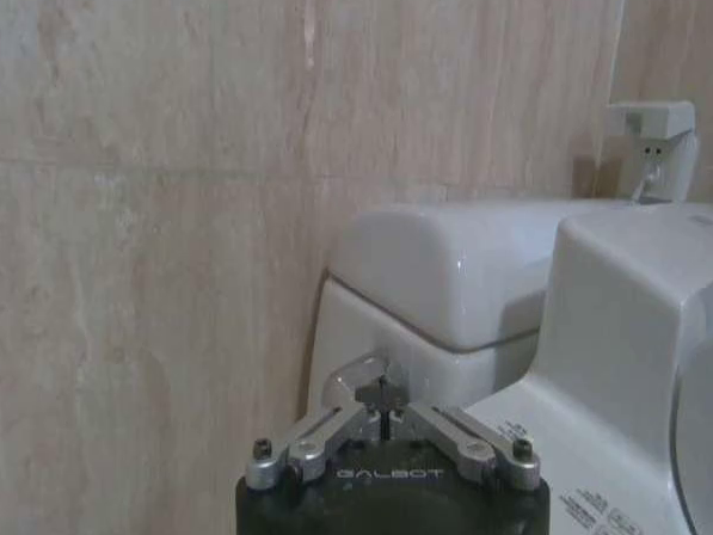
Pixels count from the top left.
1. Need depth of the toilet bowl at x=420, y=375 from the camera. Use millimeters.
I'd say 251 mm.
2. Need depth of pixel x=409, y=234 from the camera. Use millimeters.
I'd say 269 mm.
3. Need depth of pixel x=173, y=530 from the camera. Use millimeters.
I'd say 309 mm.
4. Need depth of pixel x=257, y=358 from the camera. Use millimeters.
I'd say 342 mm.
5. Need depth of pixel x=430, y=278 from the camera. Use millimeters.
I'd say 247 mm.
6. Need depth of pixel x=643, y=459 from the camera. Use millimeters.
I'd say 176 mm.
